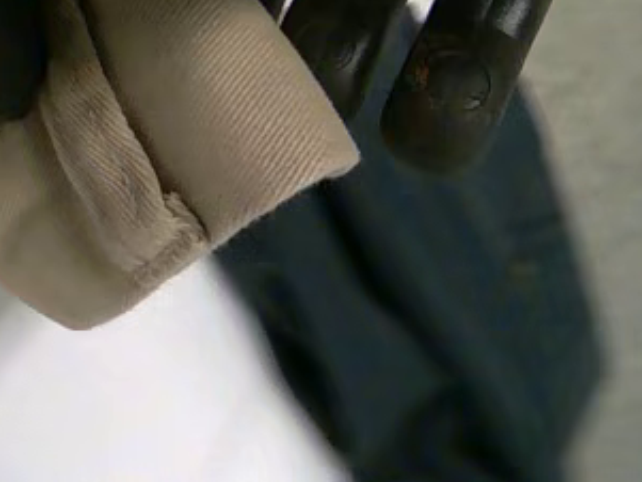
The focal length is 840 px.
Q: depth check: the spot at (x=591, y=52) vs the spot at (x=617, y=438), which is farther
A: spot at (x=617, y=438)
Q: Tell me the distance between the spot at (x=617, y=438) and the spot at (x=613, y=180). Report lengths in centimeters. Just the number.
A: 25.4
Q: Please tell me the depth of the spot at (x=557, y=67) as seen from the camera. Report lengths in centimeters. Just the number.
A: 66.3
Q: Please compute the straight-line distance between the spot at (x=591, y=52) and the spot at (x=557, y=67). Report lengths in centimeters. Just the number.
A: 2.6
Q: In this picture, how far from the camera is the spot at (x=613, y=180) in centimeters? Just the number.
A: 69.5
